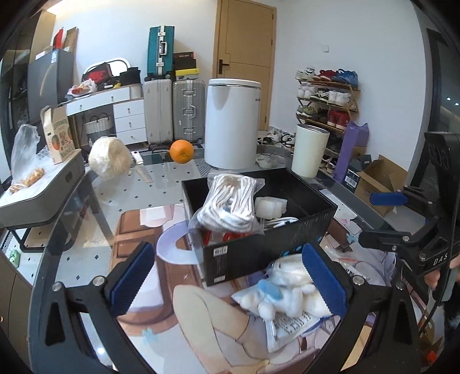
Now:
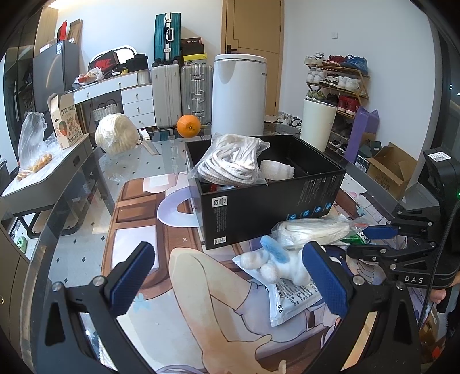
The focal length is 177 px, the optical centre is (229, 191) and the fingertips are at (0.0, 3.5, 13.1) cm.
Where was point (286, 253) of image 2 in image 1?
[280, 292]
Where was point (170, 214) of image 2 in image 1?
[170, 250]
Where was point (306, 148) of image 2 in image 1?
[300, 183]
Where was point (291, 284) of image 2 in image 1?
[285, 316]
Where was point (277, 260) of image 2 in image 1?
[272, 298]
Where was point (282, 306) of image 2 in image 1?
[277, 336]
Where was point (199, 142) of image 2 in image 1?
[196, 181]
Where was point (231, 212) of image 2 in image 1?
[230, 257]
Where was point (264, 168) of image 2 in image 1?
[259, 207]
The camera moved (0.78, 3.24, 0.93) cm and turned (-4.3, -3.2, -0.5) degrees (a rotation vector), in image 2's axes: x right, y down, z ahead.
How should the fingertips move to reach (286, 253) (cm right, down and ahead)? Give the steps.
Match in image 1: (280, 292)
Lens distortion: too large to triangulate
Estimated depth ≈ 13.4 cm
Right of the camera ≈ 4.7 cm
Down from the camera ≈ 5.1 cm
Offset = (right, down, depth) - fingertips = (4.7, 5.1, 13.4) - (0.0, 3.5, 13.1) = (4.7, 1.6, 0.3) cm
Would closing now pinch that exact spot? maybe
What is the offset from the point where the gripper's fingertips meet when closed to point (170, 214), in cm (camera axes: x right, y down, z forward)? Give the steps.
Match in image 1: (170, 250)
Lens distortion: too large to triangulate
Estimated depth ≈ 21.9 cm
Right of the camera ≈ -7.5 cm
Down from the camera ≈ 3.0 cm
Offset = (right, down, depth) - fingertips = (-7.5, 3.0, 21.9) - (0.0, 3.5, 13.1) = (-7.5, -0.5, 8.8) cm
Would closing now pinch that exact spot? no
